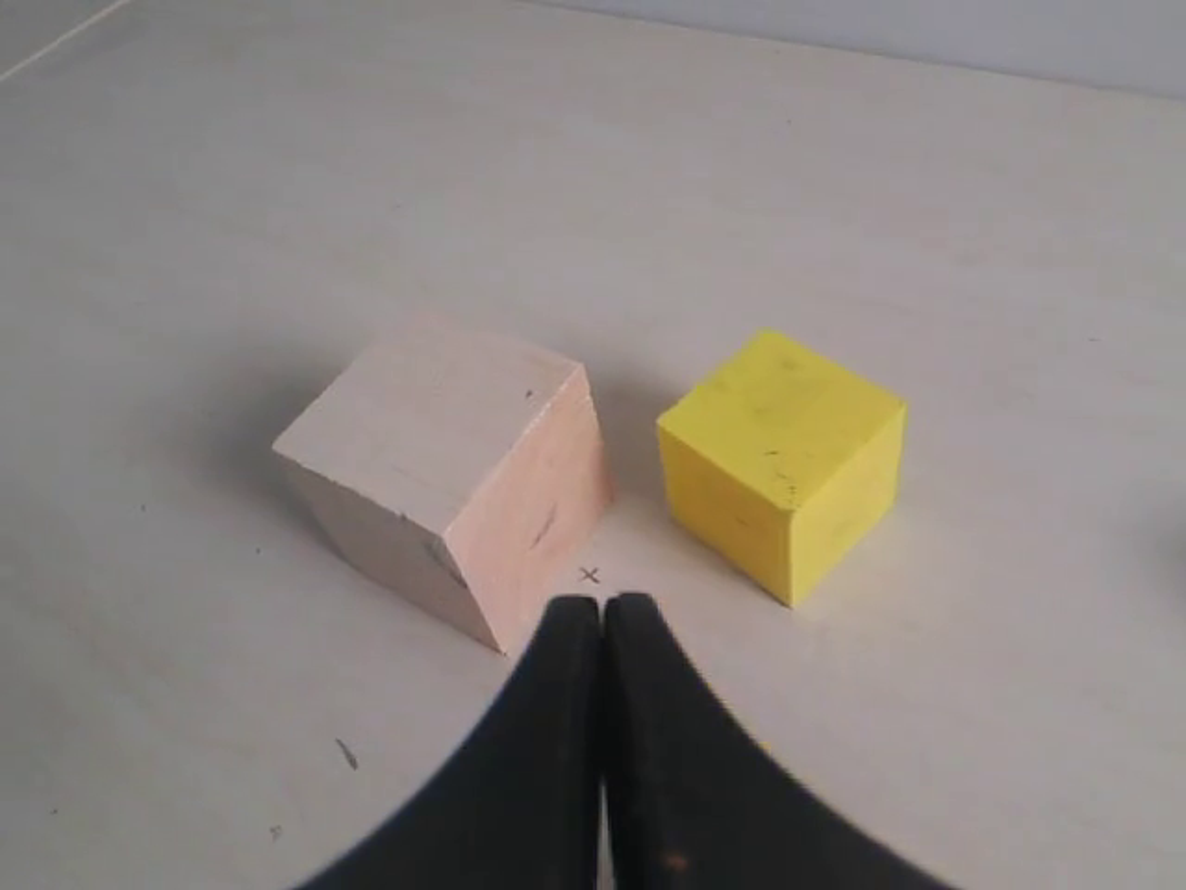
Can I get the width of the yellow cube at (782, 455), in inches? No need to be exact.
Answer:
about 3 in
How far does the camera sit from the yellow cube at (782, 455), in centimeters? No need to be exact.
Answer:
about 30 cm
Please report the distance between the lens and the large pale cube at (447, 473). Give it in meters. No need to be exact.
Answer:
about 0.29 m
